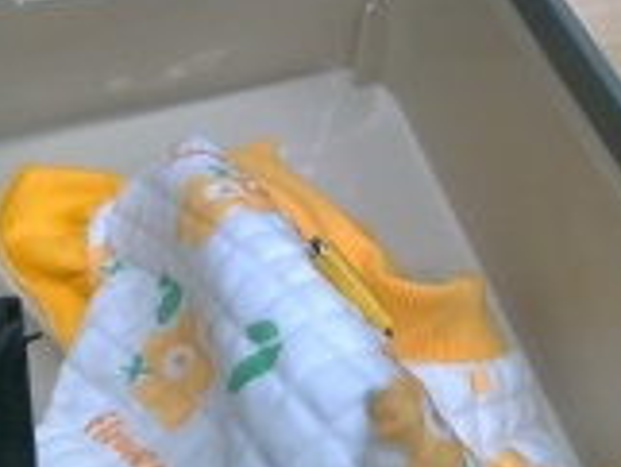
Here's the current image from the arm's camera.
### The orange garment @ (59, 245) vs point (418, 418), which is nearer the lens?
point (418, 418)

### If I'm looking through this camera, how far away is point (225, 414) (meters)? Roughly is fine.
approx. 0.15 meters

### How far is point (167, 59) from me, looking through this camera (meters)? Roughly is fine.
approx. 0.29 meters

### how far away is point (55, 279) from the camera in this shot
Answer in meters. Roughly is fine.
approx. 0.24 meters

